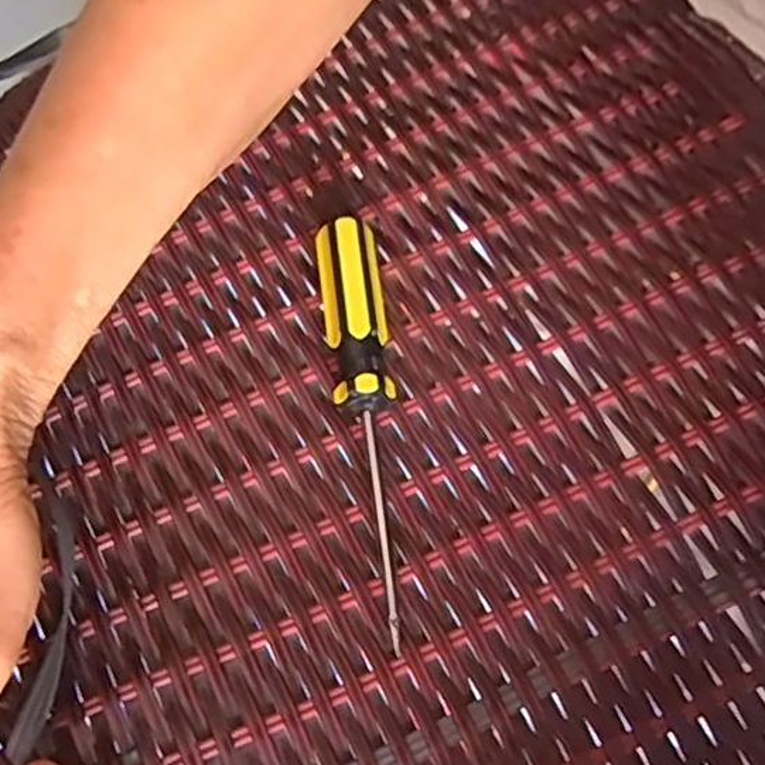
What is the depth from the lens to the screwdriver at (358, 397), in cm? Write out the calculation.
Edge pixels: (342, 214), (400, 654)
Real size across the view ≈ 14.0 cm
Apparent size = √((400 − 342)² + (654 − 214)²) = 444 px
Focal length ≈ 800 px
Depth = focal length × real size ÷ apparent size = 800 × 14.0 ÷ 444 = 25.2 cm
